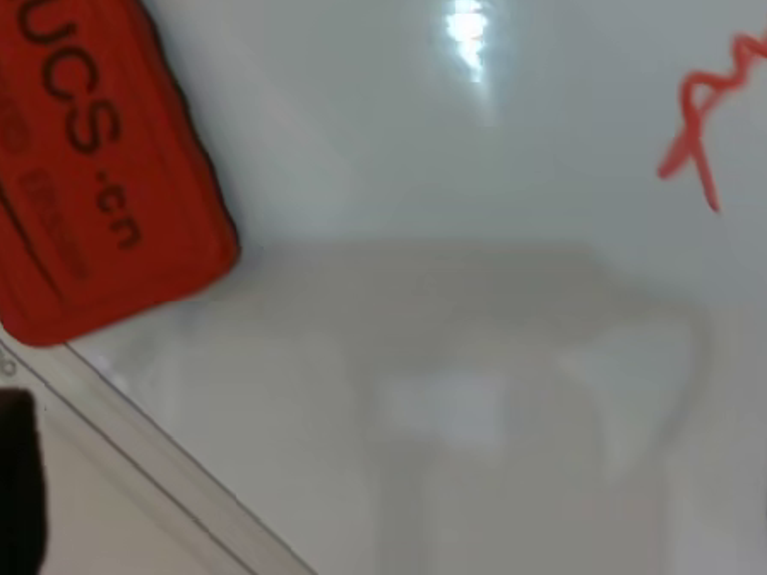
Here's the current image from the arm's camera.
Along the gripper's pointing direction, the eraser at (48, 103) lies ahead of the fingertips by 0.130 meters.
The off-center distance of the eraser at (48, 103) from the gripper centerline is 0.074 meters to the left.
